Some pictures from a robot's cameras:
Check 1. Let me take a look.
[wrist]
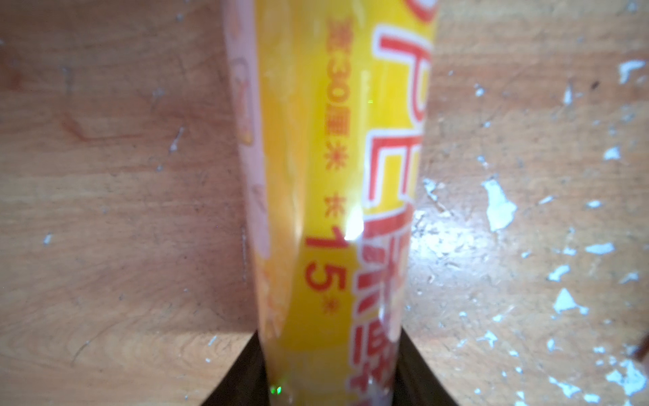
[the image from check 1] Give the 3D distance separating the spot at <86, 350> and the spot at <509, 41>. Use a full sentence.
The real-world distance between the spot at <86, 350> and the spot at <509, 41> is approximately 7.8 inches.

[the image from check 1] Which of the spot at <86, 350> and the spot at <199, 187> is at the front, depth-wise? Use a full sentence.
Between the spot at <199, 187> and the spot at <86, 350>, the nearer to the camera turns out to be the spot at <199, 187>.

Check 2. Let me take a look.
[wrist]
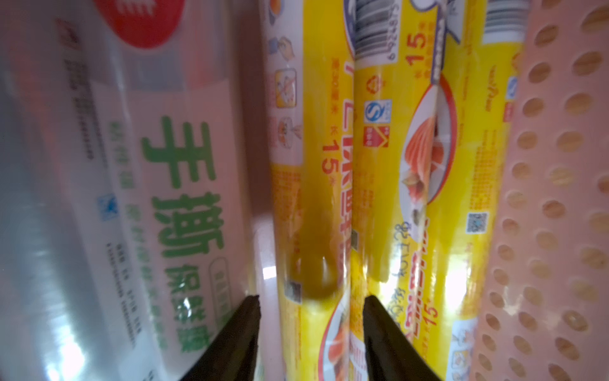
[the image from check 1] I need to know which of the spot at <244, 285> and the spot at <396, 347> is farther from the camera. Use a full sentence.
Out of the spot at <244, 285> and the spot at <396, 347>, the one further from the camera is the spot at <244, 285>.

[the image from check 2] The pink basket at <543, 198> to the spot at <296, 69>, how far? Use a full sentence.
The distance of the pink basket at <543, 198> from the spot at <296, 69> is about 5.4 inches.

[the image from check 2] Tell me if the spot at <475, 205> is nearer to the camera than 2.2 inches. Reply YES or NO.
NO.

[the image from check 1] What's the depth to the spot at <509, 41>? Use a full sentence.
Looking through the camera, the spot at <509, 41> is about 2.5 inches away.

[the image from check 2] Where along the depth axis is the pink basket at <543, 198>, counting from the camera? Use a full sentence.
The camera is separated from the pink basket at <543, 198> by 4.3 inches.

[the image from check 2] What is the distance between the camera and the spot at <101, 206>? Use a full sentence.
The spot at <101, 206> is at a depth of 2.8 inches.

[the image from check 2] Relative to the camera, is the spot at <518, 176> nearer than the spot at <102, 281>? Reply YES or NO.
NO.

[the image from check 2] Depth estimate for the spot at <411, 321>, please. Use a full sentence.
The distance from the camera to the spot at <411, 321> is 4.2 inches.

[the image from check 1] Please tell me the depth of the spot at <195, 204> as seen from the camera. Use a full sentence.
The distance from the camera to the spot at <195, 204> is 3.2 inches.

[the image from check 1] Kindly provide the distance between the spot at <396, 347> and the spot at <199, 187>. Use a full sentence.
From the spot at <396, 347> to the spot at <199, 187> it is 3.1 inches.

